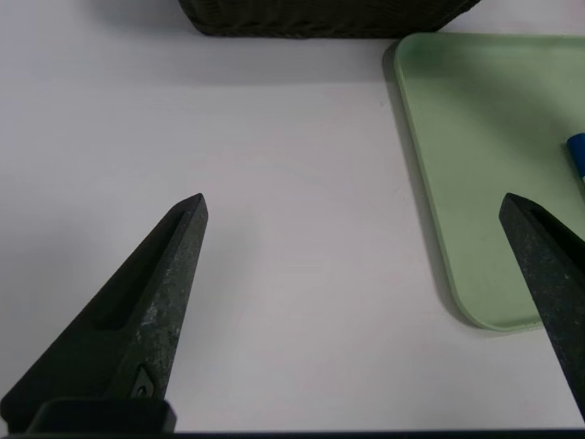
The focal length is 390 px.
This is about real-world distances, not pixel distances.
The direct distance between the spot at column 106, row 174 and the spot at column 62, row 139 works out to 4 cm.
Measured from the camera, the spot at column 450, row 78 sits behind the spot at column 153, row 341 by 27 cm.
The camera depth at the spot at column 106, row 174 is 29 cm.
